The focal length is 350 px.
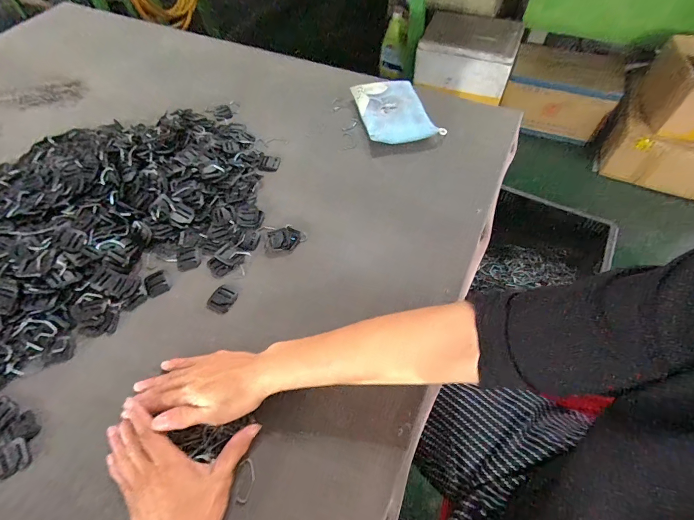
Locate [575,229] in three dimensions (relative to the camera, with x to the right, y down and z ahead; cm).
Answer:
(47.7, -6.5, 72.6)

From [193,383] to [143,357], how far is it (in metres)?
0.107

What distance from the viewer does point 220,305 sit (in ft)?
1.492

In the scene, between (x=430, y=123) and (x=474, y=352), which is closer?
(x=474, y=352)

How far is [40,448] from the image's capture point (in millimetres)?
378

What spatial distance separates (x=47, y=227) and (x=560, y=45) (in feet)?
5.704

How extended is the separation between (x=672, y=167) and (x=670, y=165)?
0.013 m

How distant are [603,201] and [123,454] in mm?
1664

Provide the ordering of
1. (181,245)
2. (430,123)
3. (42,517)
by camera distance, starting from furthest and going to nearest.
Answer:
(430,123)
(181,245)
(42,517)

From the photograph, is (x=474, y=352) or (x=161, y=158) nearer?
(x=474, y=352)

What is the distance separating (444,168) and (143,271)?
0.490 metres

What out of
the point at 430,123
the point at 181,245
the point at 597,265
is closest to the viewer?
the point at 181,245

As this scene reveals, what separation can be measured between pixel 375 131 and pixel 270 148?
185 mm

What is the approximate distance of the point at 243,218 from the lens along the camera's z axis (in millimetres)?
529

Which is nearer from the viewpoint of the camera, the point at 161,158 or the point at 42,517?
the point at 42,517

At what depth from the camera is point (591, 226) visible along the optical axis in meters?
0.713

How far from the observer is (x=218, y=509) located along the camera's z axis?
0.317 metres

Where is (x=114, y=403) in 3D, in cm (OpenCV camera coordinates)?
(-25.7, 15.9, 39.9)

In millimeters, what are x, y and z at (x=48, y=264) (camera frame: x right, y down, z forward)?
(-380, 6, 460)

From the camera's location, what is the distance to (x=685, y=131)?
47.86 inches

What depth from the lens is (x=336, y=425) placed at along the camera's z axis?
1.234 ft

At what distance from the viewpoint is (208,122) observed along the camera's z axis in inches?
25.74

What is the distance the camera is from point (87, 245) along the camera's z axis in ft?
1.582
